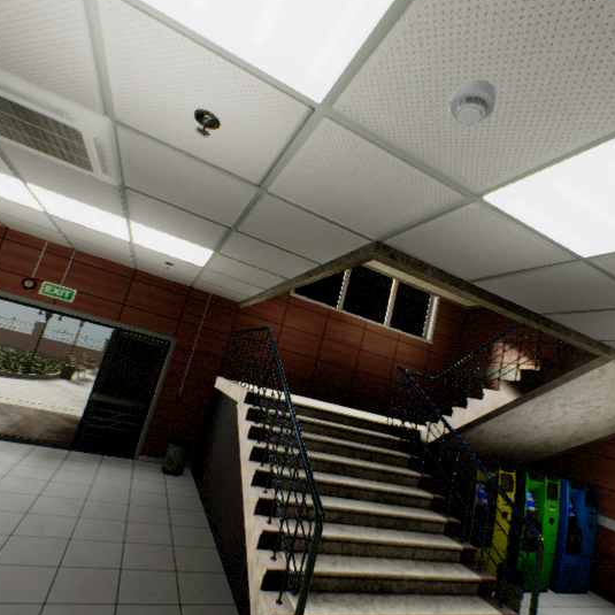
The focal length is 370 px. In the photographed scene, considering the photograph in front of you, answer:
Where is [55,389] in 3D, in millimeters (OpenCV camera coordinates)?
(-9959, 3243, 14720)

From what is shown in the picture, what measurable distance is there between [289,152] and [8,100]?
173 cm

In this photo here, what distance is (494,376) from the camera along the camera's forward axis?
852 centimetres

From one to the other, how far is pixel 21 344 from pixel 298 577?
3028cm

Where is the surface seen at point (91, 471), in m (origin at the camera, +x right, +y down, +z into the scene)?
(-3.23, 2.47, 5.53)

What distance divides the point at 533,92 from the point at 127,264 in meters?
6.71

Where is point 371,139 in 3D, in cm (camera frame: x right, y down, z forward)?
(33, -85, 187)

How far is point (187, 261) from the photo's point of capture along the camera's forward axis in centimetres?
529

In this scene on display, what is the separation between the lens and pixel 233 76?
5.54 feet

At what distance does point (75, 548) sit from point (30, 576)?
0.53m

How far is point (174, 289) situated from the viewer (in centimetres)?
712

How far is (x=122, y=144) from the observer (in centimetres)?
254

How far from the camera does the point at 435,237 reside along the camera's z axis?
2.67 meters

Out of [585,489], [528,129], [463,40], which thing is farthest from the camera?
[585,489]

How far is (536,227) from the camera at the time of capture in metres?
2.21

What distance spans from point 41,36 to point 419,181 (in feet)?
6.48

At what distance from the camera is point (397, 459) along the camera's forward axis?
17.3 feet

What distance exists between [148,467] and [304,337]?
3808 mm

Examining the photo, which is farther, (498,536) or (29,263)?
(29,263)

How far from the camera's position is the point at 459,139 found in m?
1.70

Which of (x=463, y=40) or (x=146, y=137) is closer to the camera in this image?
(x=463, y=40)

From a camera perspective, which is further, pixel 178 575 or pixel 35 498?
pixel 35 498

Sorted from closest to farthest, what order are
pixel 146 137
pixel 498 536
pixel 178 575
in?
1. pixel 146 137
2. pixel 178 575
3. pixel 498 536
